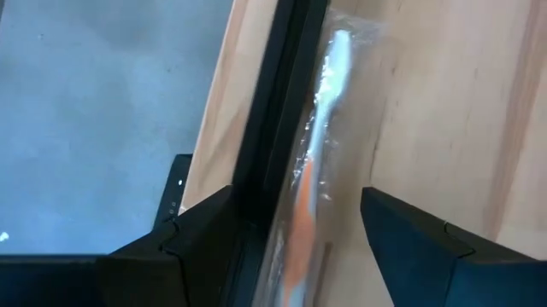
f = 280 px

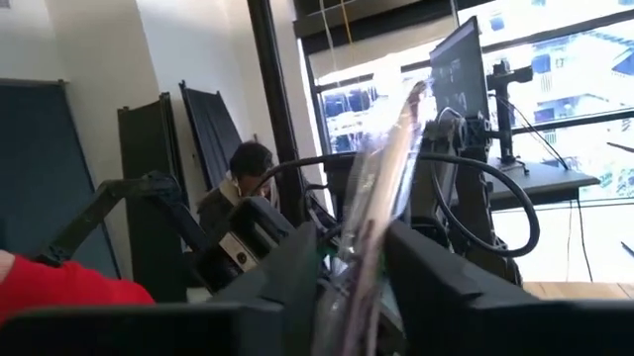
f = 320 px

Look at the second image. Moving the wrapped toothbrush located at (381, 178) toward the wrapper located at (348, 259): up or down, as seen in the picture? down
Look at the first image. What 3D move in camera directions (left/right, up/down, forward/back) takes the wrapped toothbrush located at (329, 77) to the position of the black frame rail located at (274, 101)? left 2.4 centimetres, down 1.2 centimetres and back 0.5 centimetres
